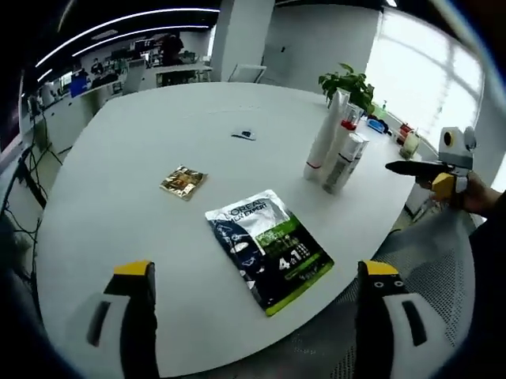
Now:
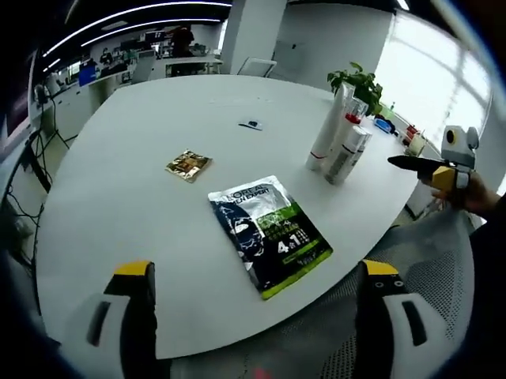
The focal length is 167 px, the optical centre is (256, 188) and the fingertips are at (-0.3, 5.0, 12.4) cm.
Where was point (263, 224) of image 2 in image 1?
[263, 241]
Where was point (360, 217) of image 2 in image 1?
[359, 225]
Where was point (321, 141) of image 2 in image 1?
[317, 151]
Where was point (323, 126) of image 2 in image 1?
[319, 135]
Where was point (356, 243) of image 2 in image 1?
[357, 252]
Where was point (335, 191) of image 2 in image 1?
[333, 200]
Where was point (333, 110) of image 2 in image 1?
[328, 119]
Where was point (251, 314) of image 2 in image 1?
[255, 330]
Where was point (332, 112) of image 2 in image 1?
[328, 120]
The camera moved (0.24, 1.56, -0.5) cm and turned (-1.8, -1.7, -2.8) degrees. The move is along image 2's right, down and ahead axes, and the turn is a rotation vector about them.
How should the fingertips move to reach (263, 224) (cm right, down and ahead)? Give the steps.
Same point in image 1: (263, 241)
Lens distortion: too large to triangulate
Depth by eye ≈ 22.0 cm
Right of the camera = (x - centre x) * depth / focal length = (263 - 256) * 22.0 / 167 = 0.9 cm
Down from the camera = (y - centre y) * depth / focal length = (224 - 188) * 22.0 / 167 = 4.7 cm
From the fingertips = (right, down, depth) - fingertips = (0.9, 4.7, 22.0) - (-0.3, 5.0, 12.4) = (1.2, -0.3, 9.6) cm
Would closing now pinch that exact spot? no
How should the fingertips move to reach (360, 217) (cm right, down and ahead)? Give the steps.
Same point in image 1: (359, 225)
Lens distortion: too large to triangulate
Depth by eye ≈ 26.6 cm
Right of the camera ≈ 19.5 cm
Down from the camera ≈ 5.4 cm
From the fingertips = (right, down, depth) - fingertips = (19.5, 5.4, 26.6) - (-0.3, 5.0, 12.4) = (19.8, 0.4, 14.2) cm
Would closing now pinch that exact spot? no
